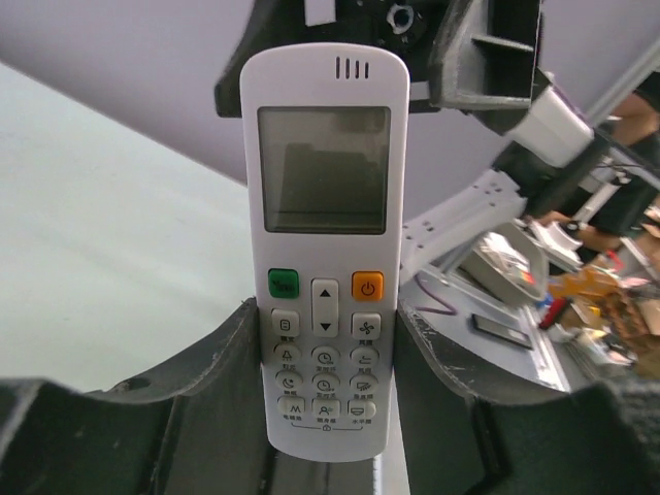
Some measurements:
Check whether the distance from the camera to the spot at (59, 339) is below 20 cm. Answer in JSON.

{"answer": false}

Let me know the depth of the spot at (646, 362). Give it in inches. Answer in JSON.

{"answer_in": 100.9}

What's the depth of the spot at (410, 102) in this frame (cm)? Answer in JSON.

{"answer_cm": 22.3}

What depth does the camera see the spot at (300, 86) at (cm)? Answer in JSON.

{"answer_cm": 10.7}

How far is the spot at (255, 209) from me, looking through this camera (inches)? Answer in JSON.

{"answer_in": 4.7}

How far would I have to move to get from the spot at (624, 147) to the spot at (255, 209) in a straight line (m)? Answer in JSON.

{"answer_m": 0.942}

